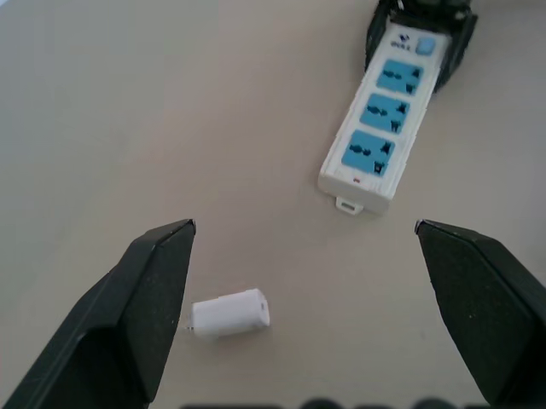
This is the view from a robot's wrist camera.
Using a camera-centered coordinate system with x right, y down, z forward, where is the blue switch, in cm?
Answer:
(12.7, -13.3, 27.8)
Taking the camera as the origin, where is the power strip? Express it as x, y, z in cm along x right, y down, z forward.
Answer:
(6.4, -2.6, 24.1)
